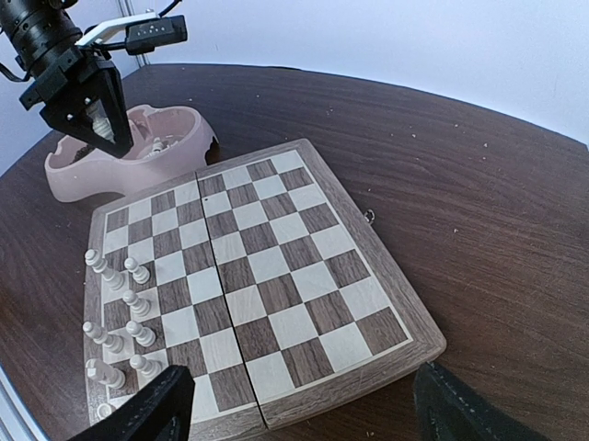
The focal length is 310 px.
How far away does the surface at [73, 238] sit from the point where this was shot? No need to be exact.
approx. 34 centimetres

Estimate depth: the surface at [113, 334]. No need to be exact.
approx. 22 centimetres

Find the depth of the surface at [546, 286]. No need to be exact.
approx. 24 centimetres

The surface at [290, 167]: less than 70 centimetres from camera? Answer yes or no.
yes

